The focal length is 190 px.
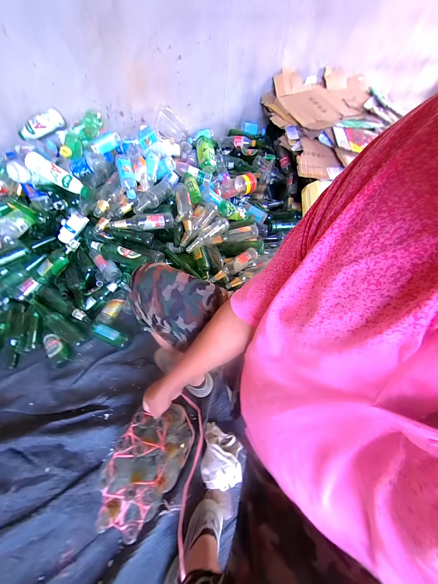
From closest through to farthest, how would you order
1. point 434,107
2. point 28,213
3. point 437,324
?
point 437,324
point 434,107
point 28,213

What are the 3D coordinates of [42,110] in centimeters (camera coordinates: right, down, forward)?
(-78.4, -80.8, 83.7)

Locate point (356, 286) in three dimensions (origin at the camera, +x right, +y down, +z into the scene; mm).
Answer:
(120, -5, 165)

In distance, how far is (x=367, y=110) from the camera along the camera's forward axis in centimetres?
112.8

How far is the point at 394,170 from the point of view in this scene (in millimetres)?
153

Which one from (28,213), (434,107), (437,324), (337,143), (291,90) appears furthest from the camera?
(291,90)

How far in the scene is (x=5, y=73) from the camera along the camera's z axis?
0.727 metres

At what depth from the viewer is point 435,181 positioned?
0.135 metres

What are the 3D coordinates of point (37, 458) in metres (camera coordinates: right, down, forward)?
(-0.603, 0.550, 0.622)

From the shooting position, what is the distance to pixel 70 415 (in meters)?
0.674

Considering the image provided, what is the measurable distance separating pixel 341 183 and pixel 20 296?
45.56 inches

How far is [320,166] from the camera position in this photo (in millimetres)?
991

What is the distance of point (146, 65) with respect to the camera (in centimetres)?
88.6

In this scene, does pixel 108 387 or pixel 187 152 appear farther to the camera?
pixel 187 152

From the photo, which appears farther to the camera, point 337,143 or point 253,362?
point 337,143

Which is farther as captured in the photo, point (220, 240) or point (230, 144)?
point (230, 144)

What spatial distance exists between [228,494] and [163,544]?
0.221 metres

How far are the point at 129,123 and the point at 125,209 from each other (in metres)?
0.587

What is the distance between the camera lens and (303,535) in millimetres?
274

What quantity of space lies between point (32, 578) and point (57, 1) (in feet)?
5.926

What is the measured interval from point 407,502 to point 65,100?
1.491m

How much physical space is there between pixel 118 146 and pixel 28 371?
1.004 meters

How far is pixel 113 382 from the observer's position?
0.750 meters
